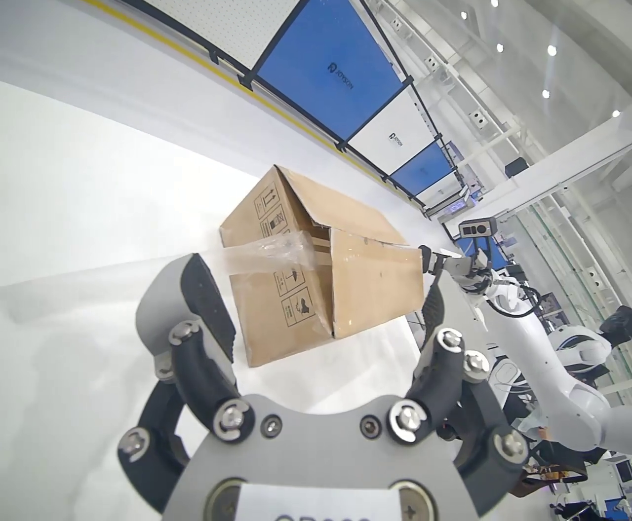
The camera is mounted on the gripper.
- what is distance of the surface at <140, 167> to the camera
1. 71.0cm
2. 35.2cm
- 2
- Kindly provide the distance between the surface at <147, 227> and the surface at <140, 167>.
1. 11.0cm
2. 7.2cm
- 1
- Next: the surface at <341, 294> or the surface at <257, 76>, which is closer to the camera?
1. the surface at <257, 76>
2. the surface at <341, 294>
- 2
- Estimate the real-world distance between the surface at <259, 298> and the surface at <214, 65>.
1. 242.7cm
2. 533.4cm
- 1
- What's the distance between the surface at <257, 76> and the surface at <382, 98>?
1. 150.6cm
2. 217.8cm
- 1
- Would you say the surface at <147, 227> sits under 20cm away from the camera?
1. No
2. Yes
- 1
